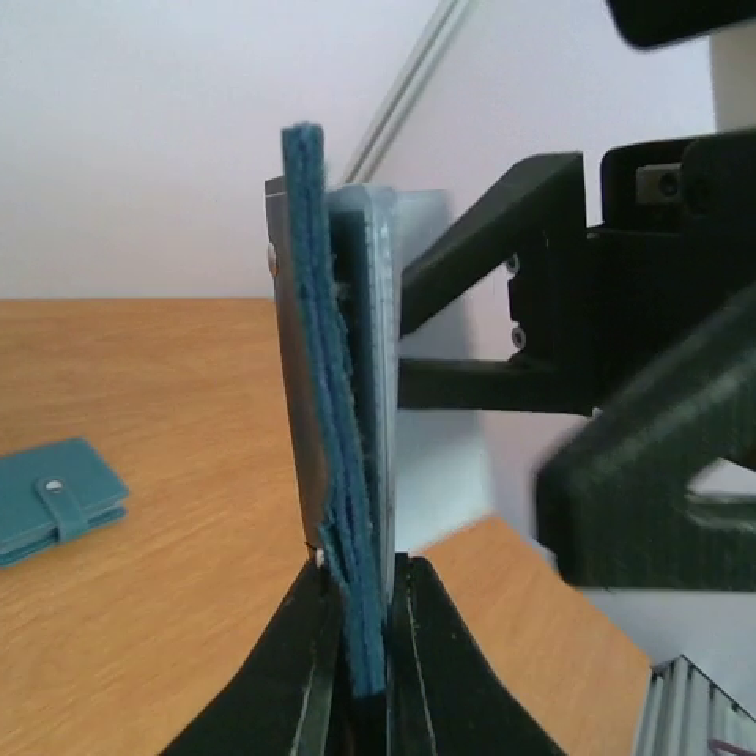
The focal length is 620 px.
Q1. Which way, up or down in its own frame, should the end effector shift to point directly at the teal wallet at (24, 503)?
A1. Down.

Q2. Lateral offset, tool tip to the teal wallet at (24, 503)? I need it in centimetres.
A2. Left by 23.0 cm.

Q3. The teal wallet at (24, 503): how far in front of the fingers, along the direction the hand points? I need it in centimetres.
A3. 25.4 cm.

